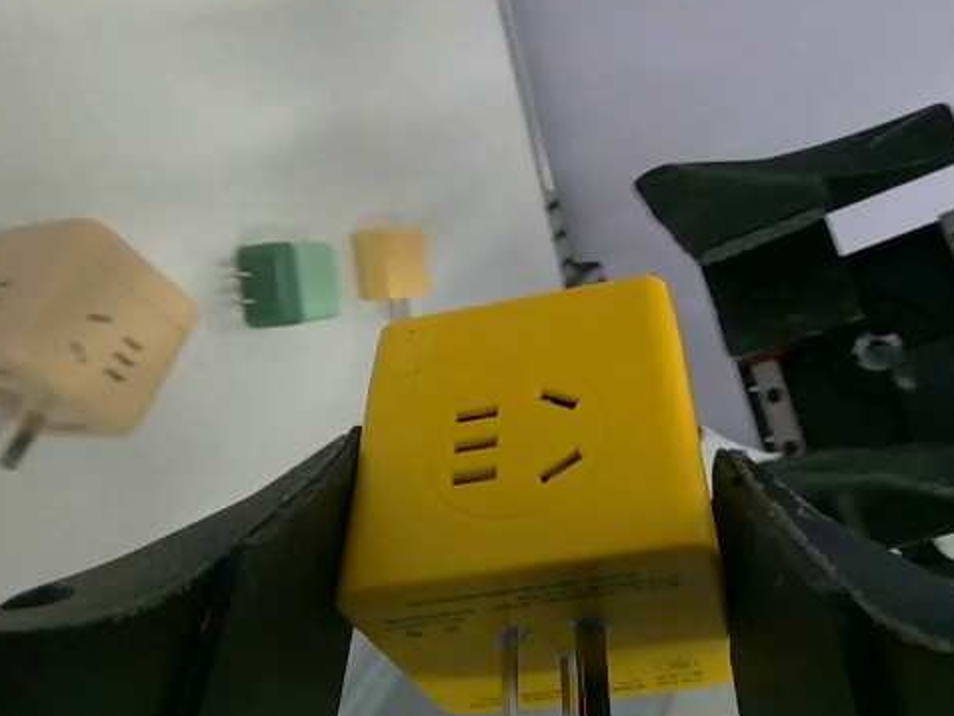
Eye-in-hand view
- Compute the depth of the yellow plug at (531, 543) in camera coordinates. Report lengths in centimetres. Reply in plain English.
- I'd estimate 12 cm.
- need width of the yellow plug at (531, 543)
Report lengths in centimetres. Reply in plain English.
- Roughly 6 cm.
